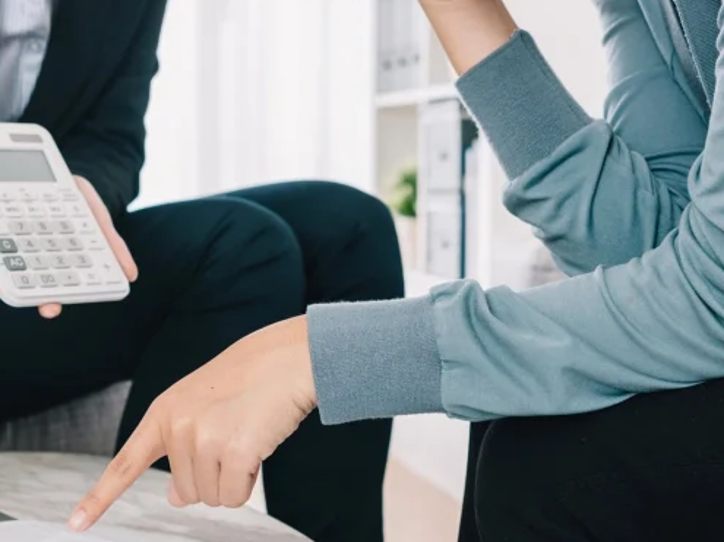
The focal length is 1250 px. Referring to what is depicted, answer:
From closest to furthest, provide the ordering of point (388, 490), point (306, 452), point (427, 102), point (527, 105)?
point (527, 105), point (306, 452), point (388, 490), point (427, 102)

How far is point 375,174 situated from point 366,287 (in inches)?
81.6

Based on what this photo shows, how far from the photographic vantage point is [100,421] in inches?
46.3

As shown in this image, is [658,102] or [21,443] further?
[21,443]

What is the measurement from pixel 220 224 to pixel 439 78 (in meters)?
1.75

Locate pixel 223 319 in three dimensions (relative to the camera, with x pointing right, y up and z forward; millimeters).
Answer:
(-115, -40, 1028)

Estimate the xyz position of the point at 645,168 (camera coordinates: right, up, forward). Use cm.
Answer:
(18, 7, 82)

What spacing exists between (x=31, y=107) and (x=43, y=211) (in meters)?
0.25

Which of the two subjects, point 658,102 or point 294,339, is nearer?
point 294,339

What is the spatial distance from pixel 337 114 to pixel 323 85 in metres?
0.08

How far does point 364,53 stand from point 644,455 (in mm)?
2753

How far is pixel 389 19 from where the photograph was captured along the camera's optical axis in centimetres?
297

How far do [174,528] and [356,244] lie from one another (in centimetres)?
44

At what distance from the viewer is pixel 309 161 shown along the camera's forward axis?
3194 mm

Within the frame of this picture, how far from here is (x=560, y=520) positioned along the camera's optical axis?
58cm

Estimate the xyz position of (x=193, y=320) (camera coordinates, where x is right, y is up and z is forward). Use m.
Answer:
(-0.14, -0.04, 1.04)

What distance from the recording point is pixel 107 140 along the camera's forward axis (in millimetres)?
1278

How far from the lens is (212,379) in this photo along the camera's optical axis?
0.58 m

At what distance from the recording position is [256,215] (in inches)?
42.4

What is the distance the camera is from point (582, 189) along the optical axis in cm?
79

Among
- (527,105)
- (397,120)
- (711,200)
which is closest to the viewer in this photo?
(711,200)

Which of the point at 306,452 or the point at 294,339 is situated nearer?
the point at 294,339

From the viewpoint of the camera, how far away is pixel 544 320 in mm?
577
